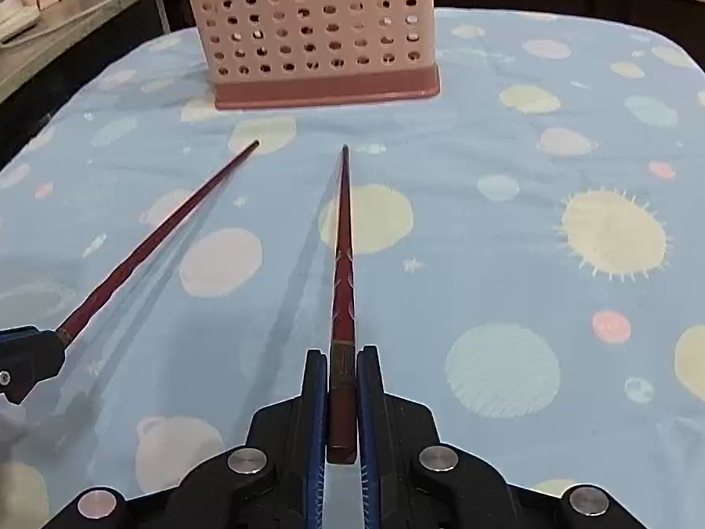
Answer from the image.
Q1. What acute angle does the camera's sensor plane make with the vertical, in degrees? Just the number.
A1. 47

